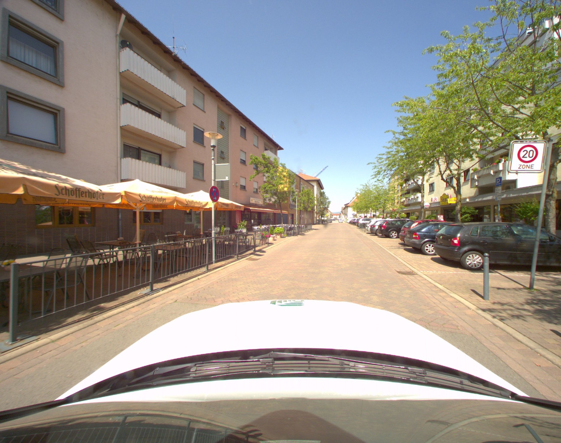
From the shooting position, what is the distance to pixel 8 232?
304 inches

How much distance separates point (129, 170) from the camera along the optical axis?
11065mm

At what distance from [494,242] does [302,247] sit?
758 centimetres

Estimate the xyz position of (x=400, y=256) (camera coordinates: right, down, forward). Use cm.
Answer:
(491, 150, 889)

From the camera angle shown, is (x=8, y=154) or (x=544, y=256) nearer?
(x=544, y=256)

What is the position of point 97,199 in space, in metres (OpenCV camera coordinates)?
(-3.73, -0.41, 4.18)

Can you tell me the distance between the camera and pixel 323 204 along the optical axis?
172 ft

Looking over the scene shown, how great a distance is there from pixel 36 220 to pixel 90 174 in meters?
2.80

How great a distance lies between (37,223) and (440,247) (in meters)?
15.5

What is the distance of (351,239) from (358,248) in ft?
14.7

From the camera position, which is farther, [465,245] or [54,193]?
[465,245]

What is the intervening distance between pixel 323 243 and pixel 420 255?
5.58 m

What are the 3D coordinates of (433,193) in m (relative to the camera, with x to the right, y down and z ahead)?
(21.47, -3.73, 30.21)

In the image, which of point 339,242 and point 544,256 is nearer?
point 544,256

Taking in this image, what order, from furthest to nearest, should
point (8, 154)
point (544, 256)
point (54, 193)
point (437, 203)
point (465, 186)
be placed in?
point (437, 203) > point (465, 186) > point (8, 154) > point (544, 256) > point (54, 193)

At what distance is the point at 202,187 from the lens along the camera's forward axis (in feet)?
56.1

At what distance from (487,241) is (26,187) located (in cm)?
1067

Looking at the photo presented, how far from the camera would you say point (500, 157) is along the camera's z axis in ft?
57.3

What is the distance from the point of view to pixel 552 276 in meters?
5.55

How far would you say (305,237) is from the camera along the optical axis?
1715 cm

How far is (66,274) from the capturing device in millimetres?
4062

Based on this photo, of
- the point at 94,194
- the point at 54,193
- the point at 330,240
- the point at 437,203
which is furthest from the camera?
the point at 437,203

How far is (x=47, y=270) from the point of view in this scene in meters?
3.49
